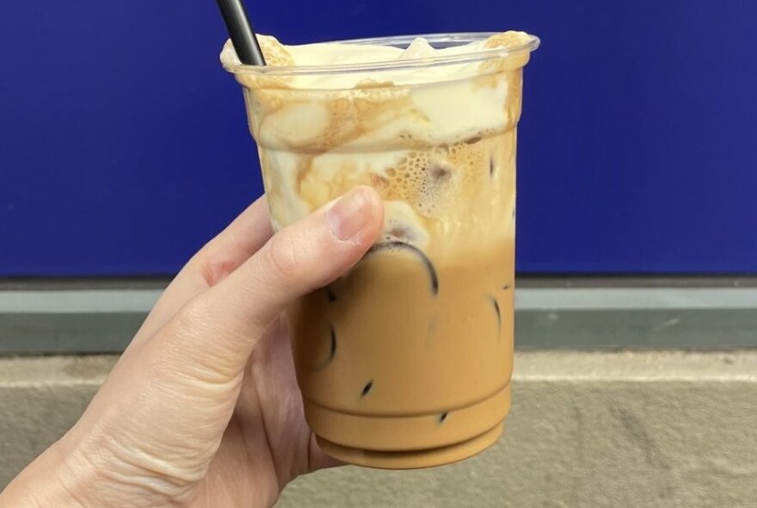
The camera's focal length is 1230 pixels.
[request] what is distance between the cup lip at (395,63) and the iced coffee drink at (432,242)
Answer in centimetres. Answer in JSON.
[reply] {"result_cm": 6}
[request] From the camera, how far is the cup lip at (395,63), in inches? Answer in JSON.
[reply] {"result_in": 14}
